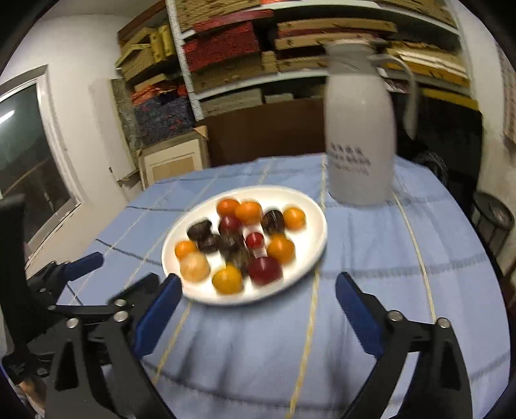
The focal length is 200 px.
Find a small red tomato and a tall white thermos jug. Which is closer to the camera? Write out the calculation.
Small red tomato: at (230, 224), depth ≈ 30.8 cm
Tall white thermos jug: at (359, 112), depth ≈ 24.7 cm
Comparison: 24.7 < 30.8
Closer: tall white thermos jug
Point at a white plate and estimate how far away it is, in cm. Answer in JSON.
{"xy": [309, 240], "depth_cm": 28.0}
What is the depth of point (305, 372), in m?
0.148
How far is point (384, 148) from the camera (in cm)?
26.5
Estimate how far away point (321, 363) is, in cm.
15.2
